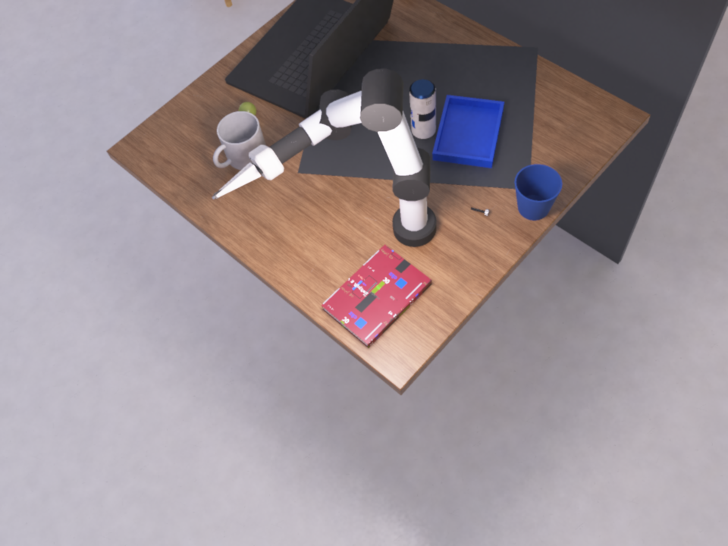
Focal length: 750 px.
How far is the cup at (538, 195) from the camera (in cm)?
147.3
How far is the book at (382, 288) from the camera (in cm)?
148.4
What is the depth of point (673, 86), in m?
1.74
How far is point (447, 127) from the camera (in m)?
1.63
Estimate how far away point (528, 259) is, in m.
2.45
